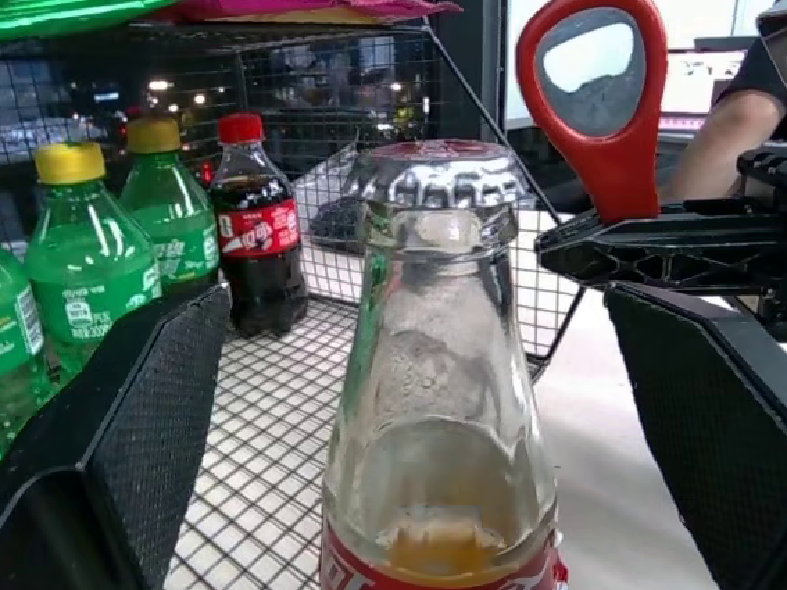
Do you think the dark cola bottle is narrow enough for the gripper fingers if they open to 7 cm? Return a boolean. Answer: True
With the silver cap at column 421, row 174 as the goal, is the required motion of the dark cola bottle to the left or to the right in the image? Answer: Right
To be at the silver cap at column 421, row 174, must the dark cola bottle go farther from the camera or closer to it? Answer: Closer
